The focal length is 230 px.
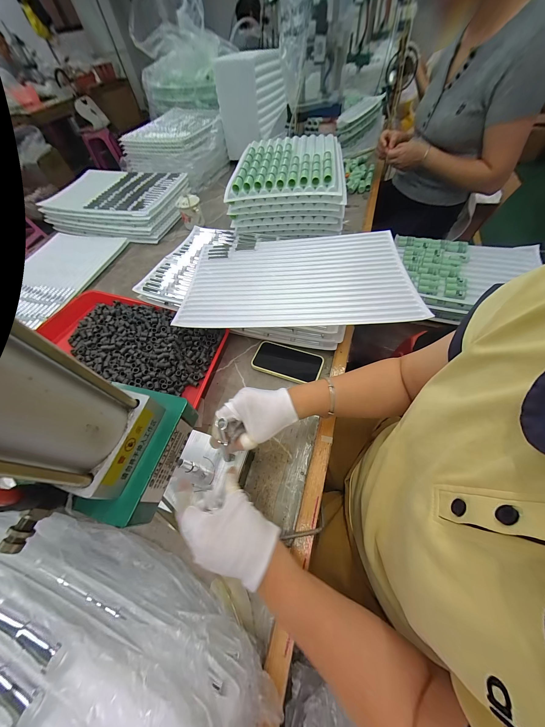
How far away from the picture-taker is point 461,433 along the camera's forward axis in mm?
200

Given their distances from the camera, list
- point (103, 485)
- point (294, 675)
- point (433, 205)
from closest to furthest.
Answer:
1. point (103, 485)
2. point (294, 675)
3. point (433, 205)

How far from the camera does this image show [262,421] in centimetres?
30.8

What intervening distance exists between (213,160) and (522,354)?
1352 mm

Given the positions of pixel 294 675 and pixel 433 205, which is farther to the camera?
pixel 433 205

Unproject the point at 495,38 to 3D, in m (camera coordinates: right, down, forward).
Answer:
(0.592, -0.860, 0.617)

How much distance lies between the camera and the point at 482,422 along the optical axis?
18.6 centimetres

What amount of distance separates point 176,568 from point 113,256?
0.944 m

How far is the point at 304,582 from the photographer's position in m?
0.255

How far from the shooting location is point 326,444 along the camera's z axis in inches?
15.75

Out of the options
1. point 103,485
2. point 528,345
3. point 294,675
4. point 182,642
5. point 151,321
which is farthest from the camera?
point 151,321

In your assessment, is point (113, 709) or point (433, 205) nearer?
point (113, 709)

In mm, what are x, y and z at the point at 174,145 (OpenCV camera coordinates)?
(-394, -872, 932)

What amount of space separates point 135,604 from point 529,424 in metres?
0.442

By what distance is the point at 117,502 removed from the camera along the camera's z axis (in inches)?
6.73

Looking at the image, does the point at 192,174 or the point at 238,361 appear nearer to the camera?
the point at 238,361

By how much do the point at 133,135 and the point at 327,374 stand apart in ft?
4.125

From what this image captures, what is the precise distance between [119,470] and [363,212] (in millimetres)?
999

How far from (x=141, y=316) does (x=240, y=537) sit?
1.670ft

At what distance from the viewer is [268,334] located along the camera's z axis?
21.20 inches

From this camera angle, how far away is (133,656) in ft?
0.692

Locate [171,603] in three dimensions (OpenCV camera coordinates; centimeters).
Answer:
(-12.8, 30.4, 29.5)

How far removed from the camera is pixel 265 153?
2.342 ft
